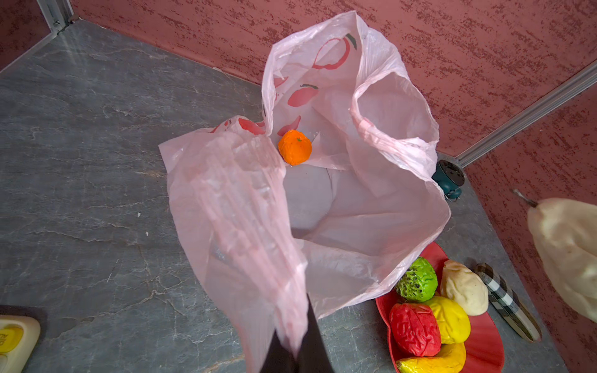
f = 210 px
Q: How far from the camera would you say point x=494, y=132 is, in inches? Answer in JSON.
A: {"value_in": 27.8}
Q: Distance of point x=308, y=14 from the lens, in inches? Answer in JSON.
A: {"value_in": 17.3}
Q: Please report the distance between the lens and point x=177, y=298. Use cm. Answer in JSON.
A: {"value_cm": 26.1}
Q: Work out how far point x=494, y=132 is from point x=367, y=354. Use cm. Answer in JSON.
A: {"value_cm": 79.6}
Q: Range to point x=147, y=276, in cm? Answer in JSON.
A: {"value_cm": 26.1}
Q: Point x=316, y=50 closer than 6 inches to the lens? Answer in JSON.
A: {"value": false}
